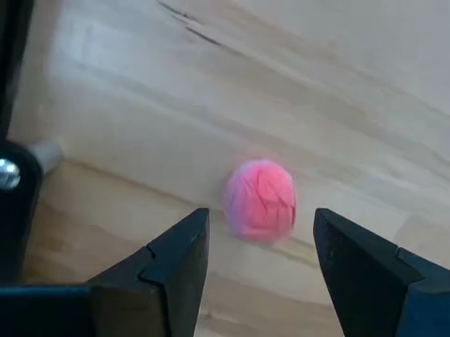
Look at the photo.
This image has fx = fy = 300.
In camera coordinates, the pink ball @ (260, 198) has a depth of eleven centimetres.
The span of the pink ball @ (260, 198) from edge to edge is three centimetres.
